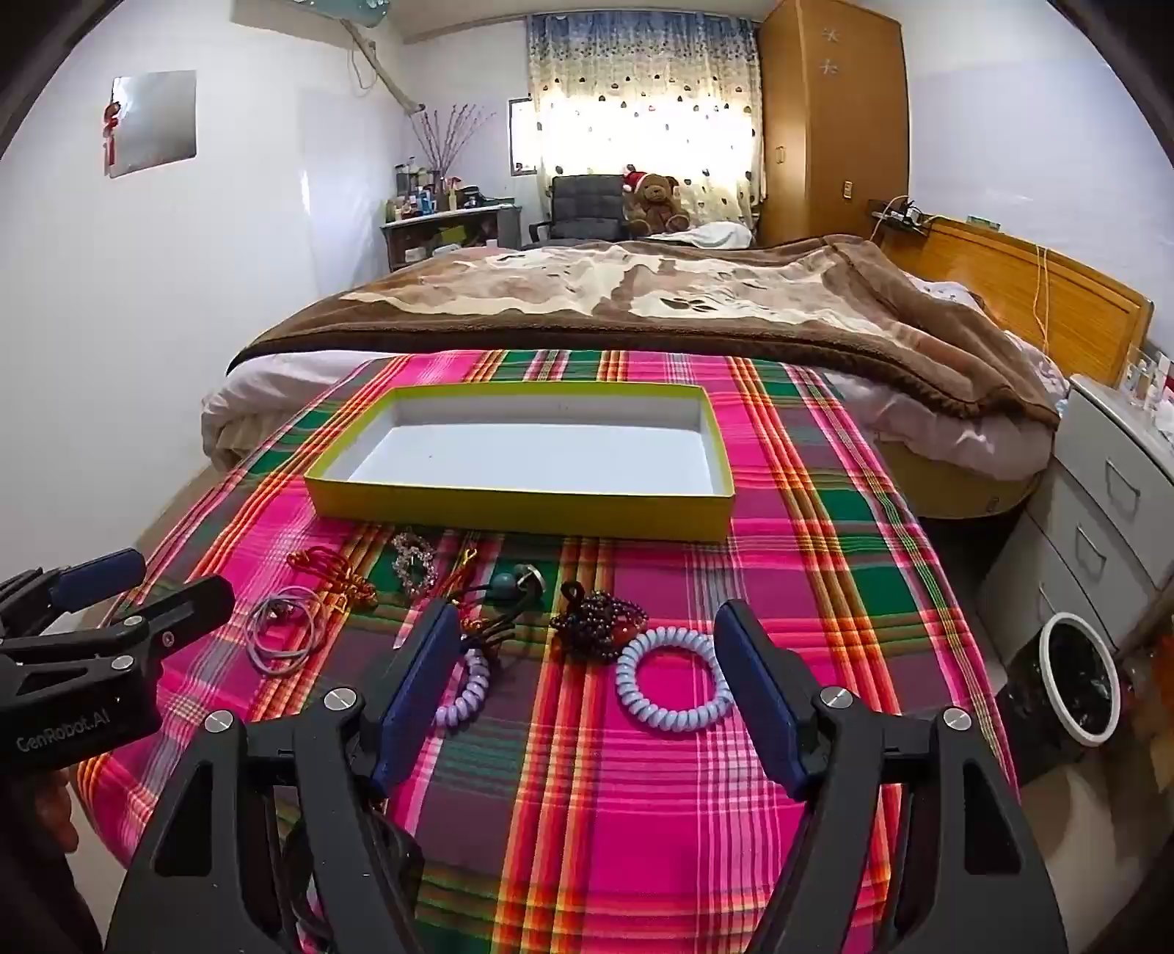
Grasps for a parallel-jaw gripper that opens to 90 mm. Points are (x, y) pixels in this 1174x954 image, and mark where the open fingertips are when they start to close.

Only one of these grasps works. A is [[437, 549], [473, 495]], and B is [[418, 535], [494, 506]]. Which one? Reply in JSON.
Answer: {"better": "A", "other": "slips"}

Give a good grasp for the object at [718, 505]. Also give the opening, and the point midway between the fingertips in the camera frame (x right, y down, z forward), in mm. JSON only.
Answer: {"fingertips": [[679, 434], [731, 435]], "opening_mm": 41, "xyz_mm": [93, -44, 335]}

